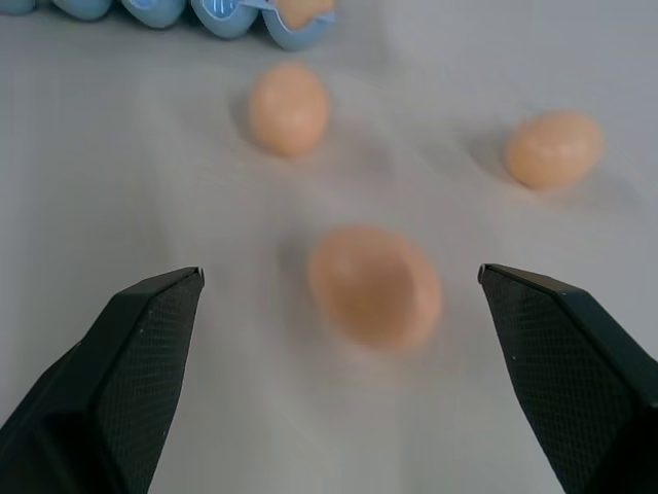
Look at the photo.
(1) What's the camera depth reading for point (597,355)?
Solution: That's 2.4 inches.
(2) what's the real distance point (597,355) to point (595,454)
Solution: My estimate is 0.6 inches.
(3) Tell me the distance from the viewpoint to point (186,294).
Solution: Depth: 3.6 inches.
